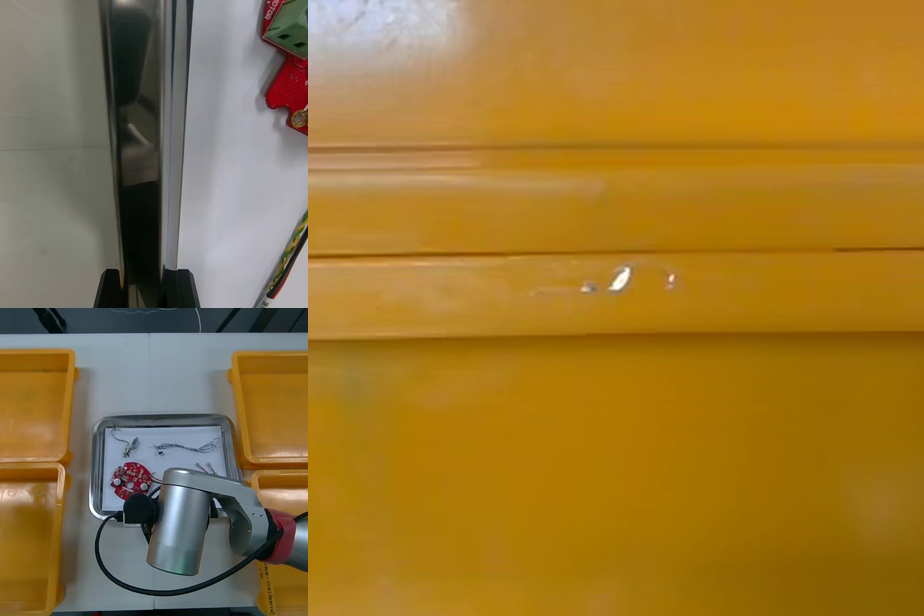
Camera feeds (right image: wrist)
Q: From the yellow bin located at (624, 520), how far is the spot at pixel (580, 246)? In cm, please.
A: approx. 10.4 centimeters
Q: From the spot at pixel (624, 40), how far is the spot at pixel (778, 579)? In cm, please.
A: approx. 15.0 centimeters
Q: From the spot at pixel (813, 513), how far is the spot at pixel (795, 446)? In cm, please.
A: approx. 2.1 centimeters
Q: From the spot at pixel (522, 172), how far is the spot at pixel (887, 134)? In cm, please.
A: approx. 10.7 centimeters
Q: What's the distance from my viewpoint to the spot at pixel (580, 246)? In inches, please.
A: approx. 6.3 inches
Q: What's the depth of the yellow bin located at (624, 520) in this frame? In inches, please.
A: approx. 9.3 inches
